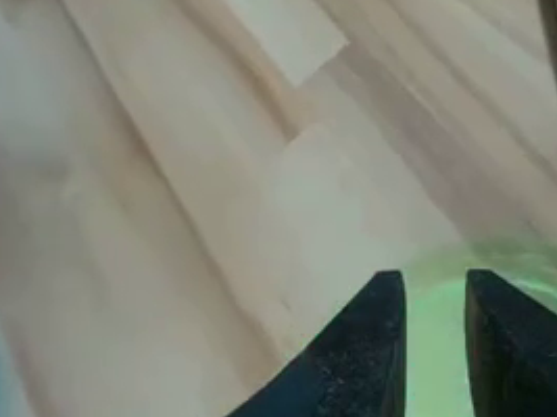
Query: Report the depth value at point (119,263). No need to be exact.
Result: 41 centimeters.
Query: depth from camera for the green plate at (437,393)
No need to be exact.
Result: Roughly 30 centimeters.
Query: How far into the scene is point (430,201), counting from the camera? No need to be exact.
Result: Approximately 33 centimeters.
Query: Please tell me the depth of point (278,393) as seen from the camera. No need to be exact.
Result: Depth: 7 centimeters.
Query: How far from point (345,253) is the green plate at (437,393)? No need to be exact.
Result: Close to 8 centimeters.
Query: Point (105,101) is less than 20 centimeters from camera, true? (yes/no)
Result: No
